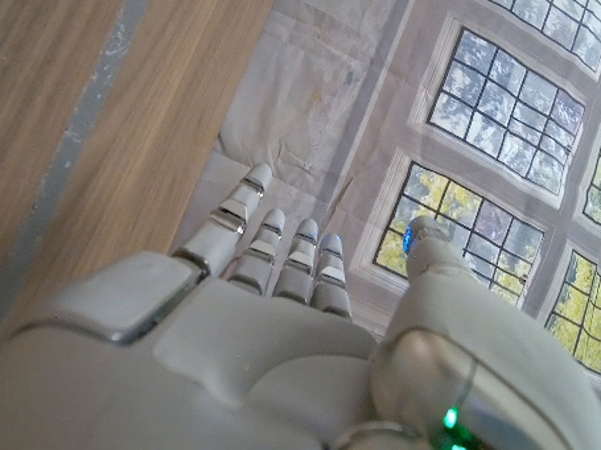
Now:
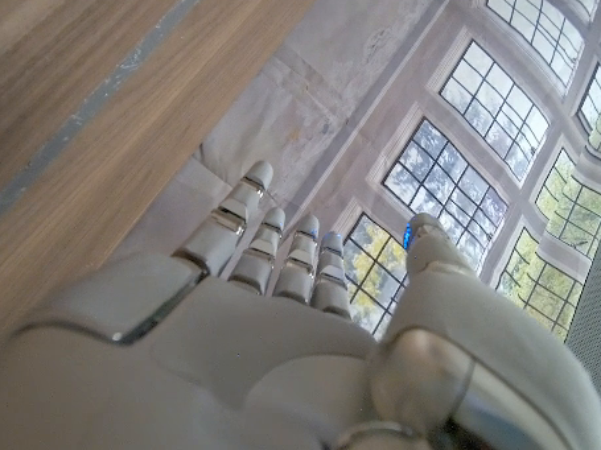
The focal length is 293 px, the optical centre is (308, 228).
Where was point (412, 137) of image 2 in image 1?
[453, 57]
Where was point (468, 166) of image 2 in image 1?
[527, 72]
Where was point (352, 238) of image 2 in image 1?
[405, 193]
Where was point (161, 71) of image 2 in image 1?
[156, 52]
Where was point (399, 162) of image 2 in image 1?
[443, 91]
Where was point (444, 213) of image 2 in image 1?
[508, 136]
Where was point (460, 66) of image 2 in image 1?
out of view
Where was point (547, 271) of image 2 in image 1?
out of view
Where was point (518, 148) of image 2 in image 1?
[587, 31]
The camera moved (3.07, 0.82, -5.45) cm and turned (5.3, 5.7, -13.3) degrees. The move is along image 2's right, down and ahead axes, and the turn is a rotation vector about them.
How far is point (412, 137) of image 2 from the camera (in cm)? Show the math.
In image 1: (453, 57)
Lens distortion: small, but non-square pixels can throw off triangulation
Depth ≈ 57.8 cm
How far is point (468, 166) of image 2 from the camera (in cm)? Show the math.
In image 1: (527, 72)
Lens distortion: small, but non-square pixels can throw off triangulation
Depth ≈ 61.0 cm
